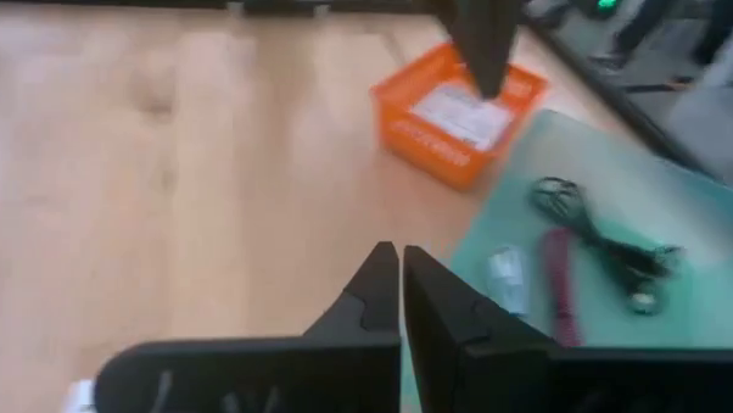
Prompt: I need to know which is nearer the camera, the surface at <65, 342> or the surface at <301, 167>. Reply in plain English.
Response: Looks like the surface at <65, 342>.

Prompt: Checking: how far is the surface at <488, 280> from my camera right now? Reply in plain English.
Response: Estimated at 28.9 centimetres.

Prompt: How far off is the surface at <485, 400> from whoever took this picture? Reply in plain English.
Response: Roughly 5.5 centimetres.

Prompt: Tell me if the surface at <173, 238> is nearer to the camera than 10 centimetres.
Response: No.

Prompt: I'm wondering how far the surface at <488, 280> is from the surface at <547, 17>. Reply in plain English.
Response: It comes to 46.0 centimetres.

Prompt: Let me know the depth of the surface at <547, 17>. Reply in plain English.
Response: It's roughly 56.4 centimetres from the lens.

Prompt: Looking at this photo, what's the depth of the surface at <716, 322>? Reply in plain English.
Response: Roughly 27.8 centimetres from the viewpoint.

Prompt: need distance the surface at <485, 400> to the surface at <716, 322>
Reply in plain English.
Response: That's roughly 32.8 centimetres.

